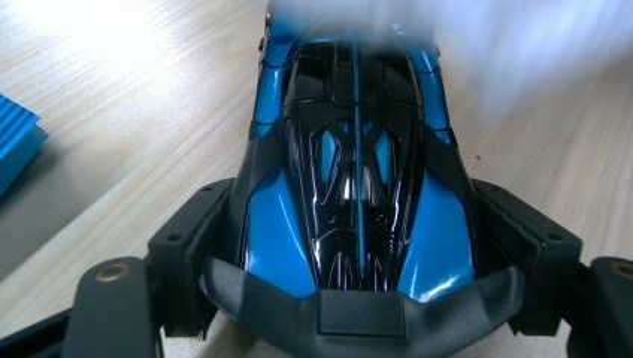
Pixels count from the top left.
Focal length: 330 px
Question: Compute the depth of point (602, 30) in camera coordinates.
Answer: Roughly 0.164 meters from the viewpoint.

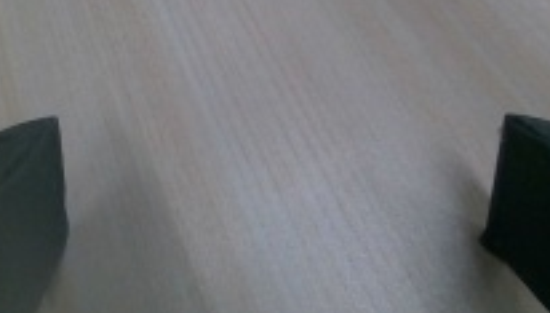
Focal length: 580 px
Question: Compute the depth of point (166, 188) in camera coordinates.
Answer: Roughly 0.108 meters from the viewpoint.

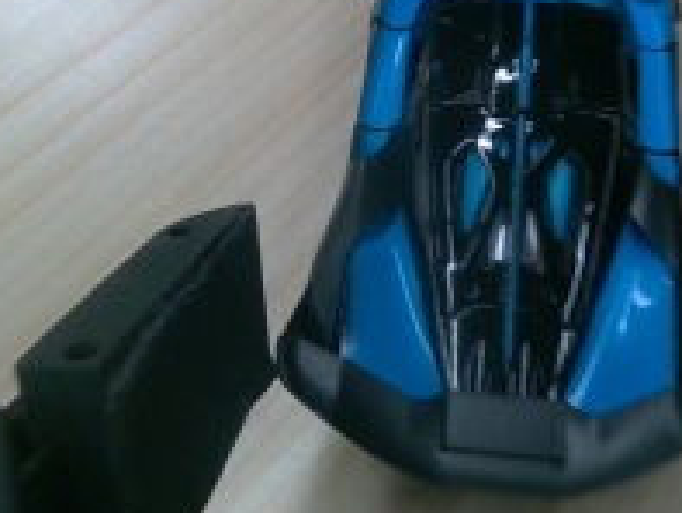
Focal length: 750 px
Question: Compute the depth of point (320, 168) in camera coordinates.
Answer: Roughly 0.168 meters from the viewpoint.

